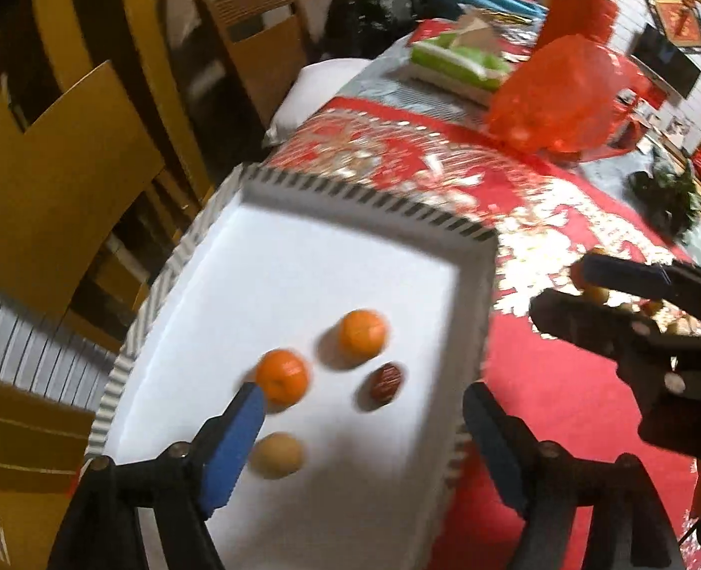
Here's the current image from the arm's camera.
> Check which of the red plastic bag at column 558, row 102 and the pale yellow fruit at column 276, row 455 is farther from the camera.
The red plastic bag is further.
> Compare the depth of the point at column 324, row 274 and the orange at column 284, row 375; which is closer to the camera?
The orange at column 284, row 375, by the look of it.
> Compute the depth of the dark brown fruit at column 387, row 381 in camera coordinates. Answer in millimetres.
Estimated at 178 mm.
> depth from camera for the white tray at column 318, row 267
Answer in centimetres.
Approximately 23.2 cm.
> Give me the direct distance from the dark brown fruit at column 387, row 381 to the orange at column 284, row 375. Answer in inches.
approx 2.4 in
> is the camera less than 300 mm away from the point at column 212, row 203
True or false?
True
